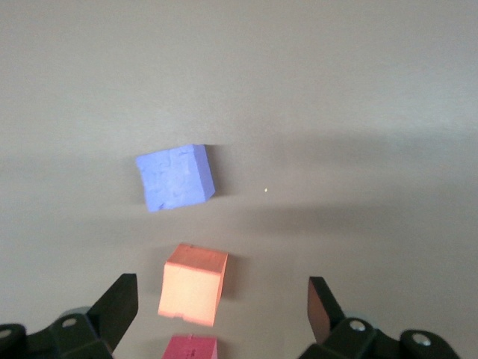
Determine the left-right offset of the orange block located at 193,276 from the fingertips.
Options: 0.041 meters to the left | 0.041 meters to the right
0.041 meters to the left
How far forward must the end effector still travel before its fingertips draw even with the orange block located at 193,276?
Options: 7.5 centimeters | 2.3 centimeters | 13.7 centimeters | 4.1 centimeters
13.7 centimeters
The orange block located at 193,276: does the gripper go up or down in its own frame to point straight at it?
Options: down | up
down
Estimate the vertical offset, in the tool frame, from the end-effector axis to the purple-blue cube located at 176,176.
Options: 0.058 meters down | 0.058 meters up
0.058 meters up
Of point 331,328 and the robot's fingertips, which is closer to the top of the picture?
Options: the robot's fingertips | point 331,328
the robot's fingertips
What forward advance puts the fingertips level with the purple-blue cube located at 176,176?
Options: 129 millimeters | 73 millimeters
129 millimeters
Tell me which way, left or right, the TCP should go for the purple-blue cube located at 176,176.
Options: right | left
left
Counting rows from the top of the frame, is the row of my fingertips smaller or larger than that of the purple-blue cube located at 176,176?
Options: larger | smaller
larger
